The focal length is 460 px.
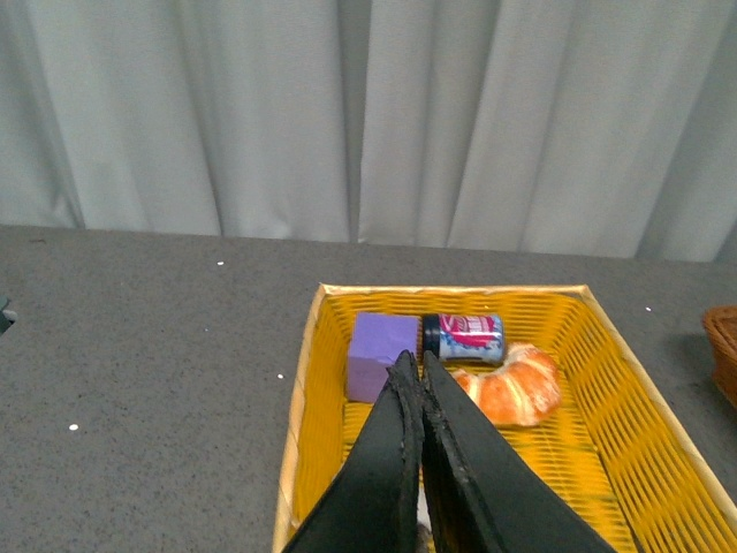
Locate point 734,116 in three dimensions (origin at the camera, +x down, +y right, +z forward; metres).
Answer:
(-0.198, 0.436, 0.542)

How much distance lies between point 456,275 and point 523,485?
0.542m

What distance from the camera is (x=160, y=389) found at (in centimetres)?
43.8

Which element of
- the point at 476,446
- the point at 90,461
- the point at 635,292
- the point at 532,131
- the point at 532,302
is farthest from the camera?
the point at 635,292

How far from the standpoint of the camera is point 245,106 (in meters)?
0.558

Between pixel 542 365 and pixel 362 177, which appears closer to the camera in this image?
pixel 542 365

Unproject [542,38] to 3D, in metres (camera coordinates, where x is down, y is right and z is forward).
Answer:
(-0.255, 0.183, 0.475)

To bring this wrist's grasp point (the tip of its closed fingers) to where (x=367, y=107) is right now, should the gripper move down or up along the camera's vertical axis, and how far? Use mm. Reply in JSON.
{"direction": "up", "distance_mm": 217}

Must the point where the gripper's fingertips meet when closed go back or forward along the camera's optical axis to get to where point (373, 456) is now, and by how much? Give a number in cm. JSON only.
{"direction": "back", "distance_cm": 3.4}

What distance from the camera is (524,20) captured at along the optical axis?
18.24 inches

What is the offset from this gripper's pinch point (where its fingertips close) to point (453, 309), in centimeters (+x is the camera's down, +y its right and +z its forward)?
(0.8, 7.8, 37.3)

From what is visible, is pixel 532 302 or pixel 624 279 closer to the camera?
pixel 532 302

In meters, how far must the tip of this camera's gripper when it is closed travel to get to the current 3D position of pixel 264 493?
0.309

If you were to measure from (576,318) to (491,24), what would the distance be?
0.324 meters

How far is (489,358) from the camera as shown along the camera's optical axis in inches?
17.23

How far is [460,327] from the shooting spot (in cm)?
43.7

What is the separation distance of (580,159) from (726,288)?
0.857 ft

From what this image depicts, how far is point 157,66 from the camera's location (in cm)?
51.9

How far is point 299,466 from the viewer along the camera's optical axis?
1.023 feet

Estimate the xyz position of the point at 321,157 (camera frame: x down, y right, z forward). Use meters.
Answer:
(-0.157, -0.057, 0.575)

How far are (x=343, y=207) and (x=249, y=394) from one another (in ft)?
0.943

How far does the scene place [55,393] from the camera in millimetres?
432

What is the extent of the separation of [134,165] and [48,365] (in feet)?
0.890

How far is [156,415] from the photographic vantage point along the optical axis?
414mm

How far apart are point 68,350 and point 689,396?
62.9 cm

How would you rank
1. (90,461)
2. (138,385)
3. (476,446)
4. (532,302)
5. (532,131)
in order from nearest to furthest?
(476,446) < (90,461) < (138,385) < (532,302) < (532,131)

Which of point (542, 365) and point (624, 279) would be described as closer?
point (542, 365)
